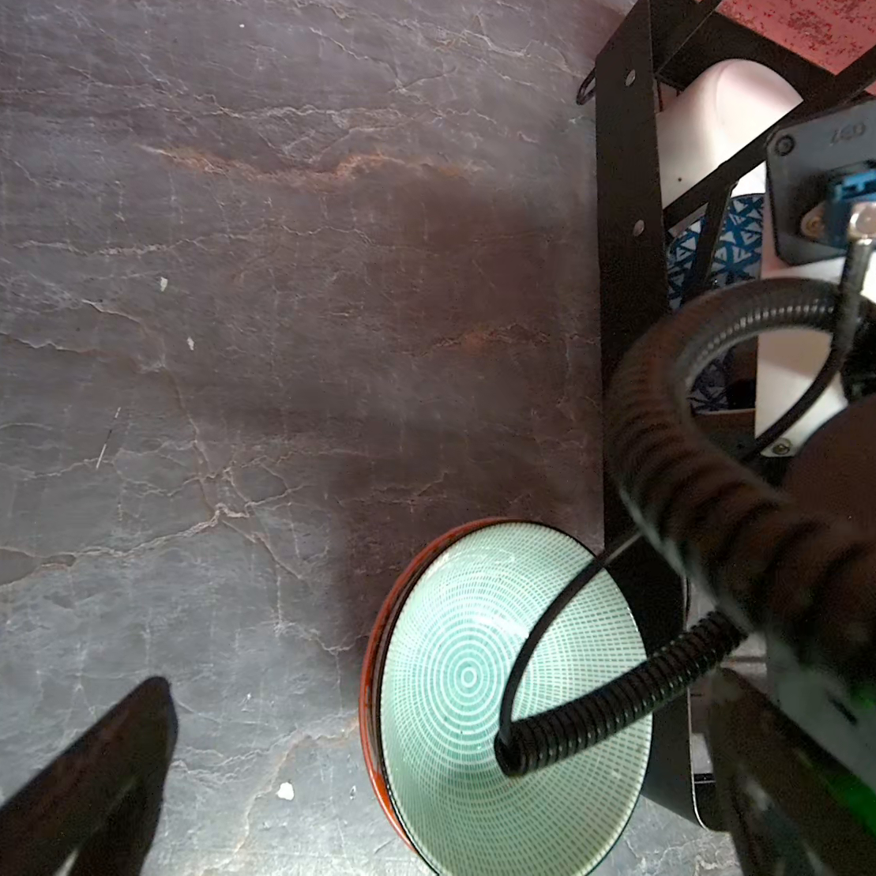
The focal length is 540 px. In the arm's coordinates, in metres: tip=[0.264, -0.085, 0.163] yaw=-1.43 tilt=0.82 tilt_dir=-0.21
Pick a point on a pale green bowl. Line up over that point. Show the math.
Pale green bowl: pixel (484, 825)
Where the gripper would land: (311, 628)
Error right in the image ≈ 0.058 m
Error up in the image ≈ -0.060 m
Image right, in the arm's axes = (cos(yaw), sin(yaw)) = (cos(-1.43), sin(-1.43)) = (0.140, -0.990)
Image up, in the arm's axes = (-sin(yaw), cos(yaw)) = (0.990, 0.140)
Move = error right * image right + error up * image up = 0.058 * (0.140, -0.990) + (-0.060) * (0.990, 0.140) = (-0.051, -0.066) m
New position = tip + move = (0.264, -0.085) + (-0.051, -0.066) = (0.213, -0.151) m
Length of the move = sqrt((-0.051)^2 + (-0.066)^2) = 0.083 m
Lined up before the move (within 0.02 m)? 0.083 >= 0.02, so no
